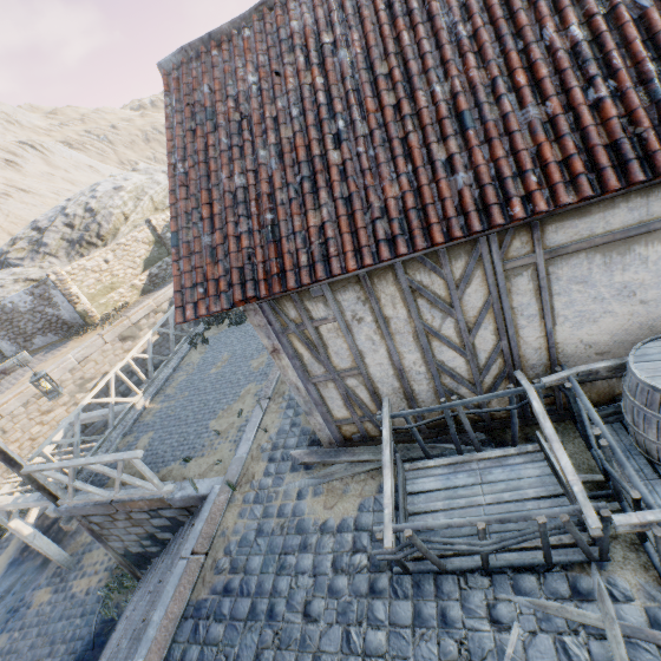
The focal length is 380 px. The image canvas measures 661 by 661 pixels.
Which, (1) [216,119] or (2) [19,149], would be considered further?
(2) [19,149]

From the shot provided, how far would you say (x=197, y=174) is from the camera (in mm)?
5309

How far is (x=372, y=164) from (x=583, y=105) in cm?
202

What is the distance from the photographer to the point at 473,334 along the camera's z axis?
4490 mm

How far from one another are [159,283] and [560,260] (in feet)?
70.6

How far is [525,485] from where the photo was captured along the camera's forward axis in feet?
14.5

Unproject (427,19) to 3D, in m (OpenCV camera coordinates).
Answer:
(1.12, -3.57, 4.29)

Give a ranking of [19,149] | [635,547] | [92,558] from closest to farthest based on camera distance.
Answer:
[635,547] < [92,558] < [19,149]

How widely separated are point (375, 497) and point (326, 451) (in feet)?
3.86

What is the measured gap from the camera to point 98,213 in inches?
1045

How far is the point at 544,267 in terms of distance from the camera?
3.92 m

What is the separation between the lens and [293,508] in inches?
218

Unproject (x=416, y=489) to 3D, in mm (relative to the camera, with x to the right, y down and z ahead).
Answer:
(1100, 2038, 4897)

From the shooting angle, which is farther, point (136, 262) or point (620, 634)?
point (136, 262)

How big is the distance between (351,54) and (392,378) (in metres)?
4.12

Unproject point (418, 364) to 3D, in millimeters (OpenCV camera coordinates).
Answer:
(1137, 431, 4904)

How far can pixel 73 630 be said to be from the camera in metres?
9.16

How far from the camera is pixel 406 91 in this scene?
4.23m

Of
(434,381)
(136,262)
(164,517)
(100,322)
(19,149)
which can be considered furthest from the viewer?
(19,149)

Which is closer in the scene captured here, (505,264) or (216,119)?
(505,264)

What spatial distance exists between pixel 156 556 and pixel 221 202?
8.06 metres

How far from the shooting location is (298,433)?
22.3 feet

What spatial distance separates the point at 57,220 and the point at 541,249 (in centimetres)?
3249
